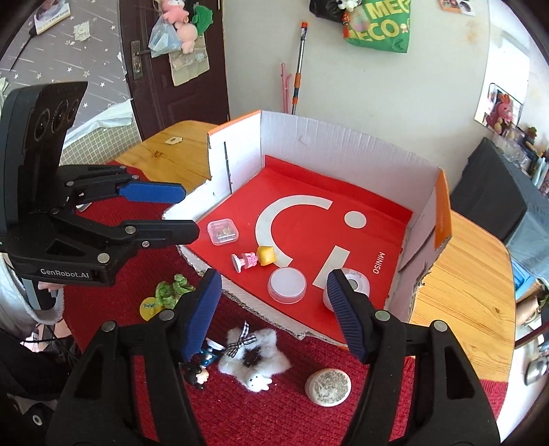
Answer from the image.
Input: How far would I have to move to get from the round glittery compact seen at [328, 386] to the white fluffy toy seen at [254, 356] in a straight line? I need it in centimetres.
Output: about 7.0cm
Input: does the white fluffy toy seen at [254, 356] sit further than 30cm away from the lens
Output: no
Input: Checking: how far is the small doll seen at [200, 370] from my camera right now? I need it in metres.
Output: about 0.143m
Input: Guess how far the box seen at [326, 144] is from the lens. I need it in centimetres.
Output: about 28.2cm
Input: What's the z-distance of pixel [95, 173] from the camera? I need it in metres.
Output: about 0.132m
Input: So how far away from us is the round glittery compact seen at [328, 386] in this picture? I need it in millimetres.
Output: about 123mm
